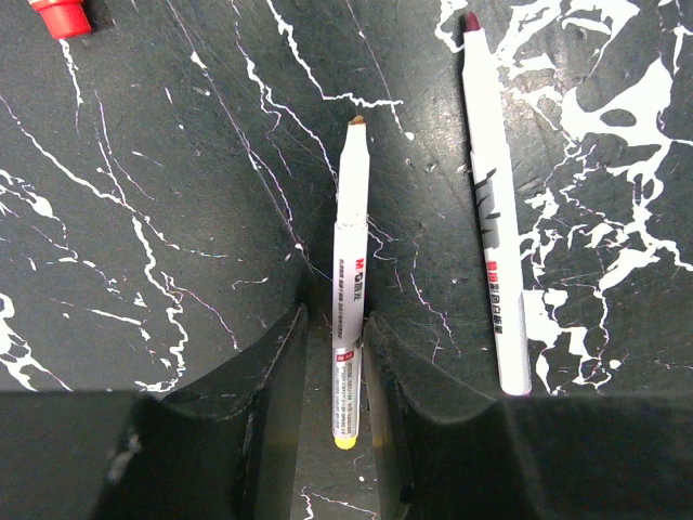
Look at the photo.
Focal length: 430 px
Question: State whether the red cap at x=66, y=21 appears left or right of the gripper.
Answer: Left

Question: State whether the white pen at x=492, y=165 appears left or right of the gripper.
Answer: Right

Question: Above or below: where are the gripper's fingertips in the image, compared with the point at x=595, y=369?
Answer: Above

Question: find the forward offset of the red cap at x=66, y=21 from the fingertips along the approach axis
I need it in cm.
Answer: 2.3 cm

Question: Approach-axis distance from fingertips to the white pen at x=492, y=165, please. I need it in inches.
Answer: 0.4 in

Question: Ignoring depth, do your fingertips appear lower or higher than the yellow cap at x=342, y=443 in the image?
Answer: Higher

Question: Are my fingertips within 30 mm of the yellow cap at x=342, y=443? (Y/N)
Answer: N

